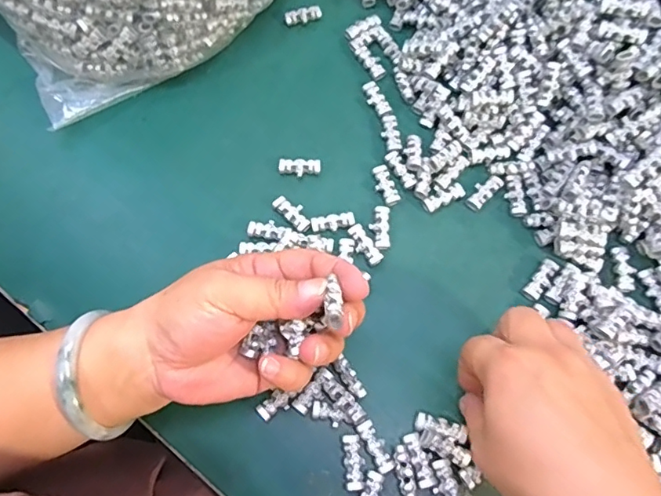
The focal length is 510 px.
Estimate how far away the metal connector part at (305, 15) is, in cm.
42.1
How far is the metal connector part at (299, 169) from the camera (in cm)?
36.9
